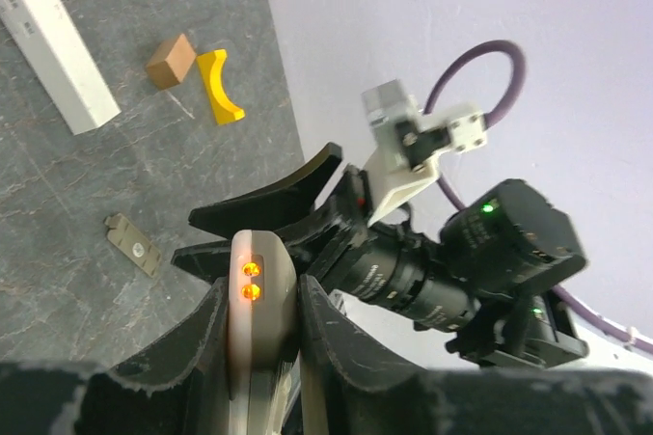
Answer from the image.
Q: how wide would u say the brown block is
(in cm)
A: 3.4 cm
